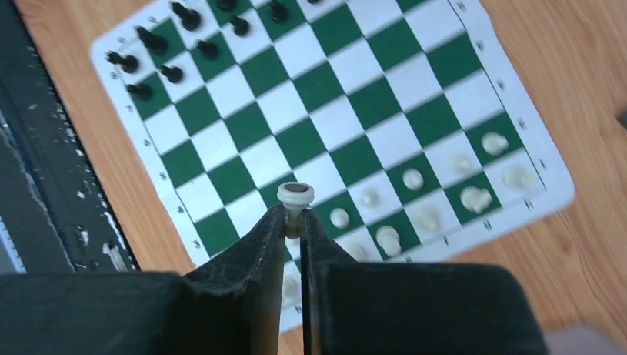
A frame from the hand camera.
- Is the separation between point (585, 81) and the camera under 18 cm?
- no
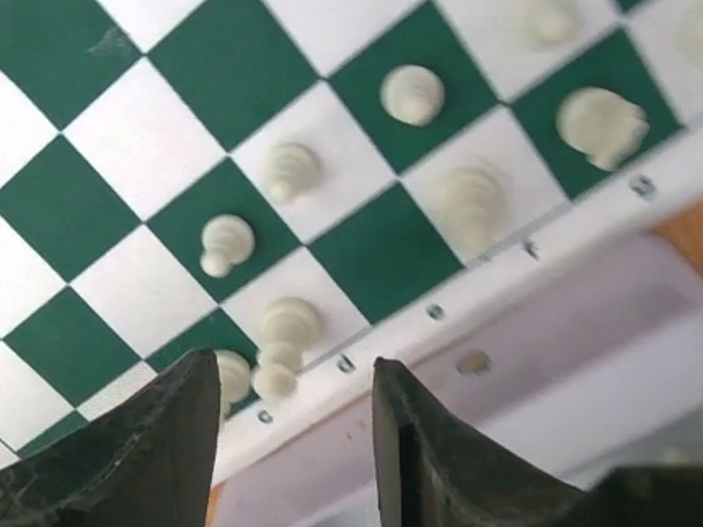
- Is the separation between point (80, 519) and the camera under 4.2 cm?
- no
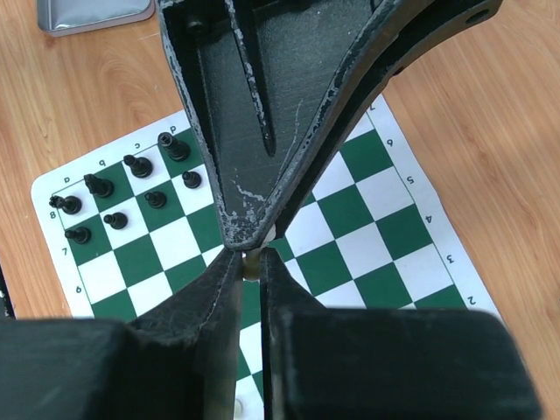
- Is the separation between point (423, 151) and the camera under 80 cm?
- yes
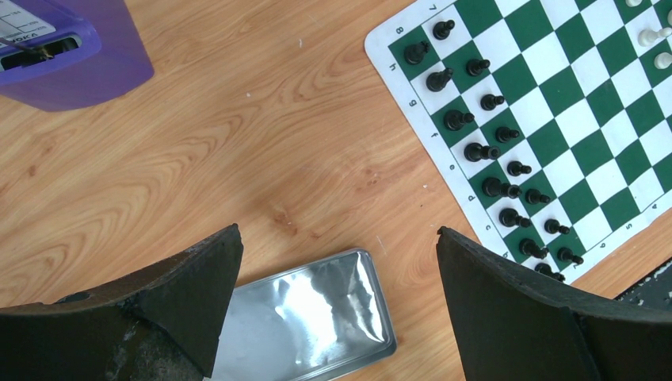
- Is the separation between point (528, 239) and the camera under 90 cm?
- yes
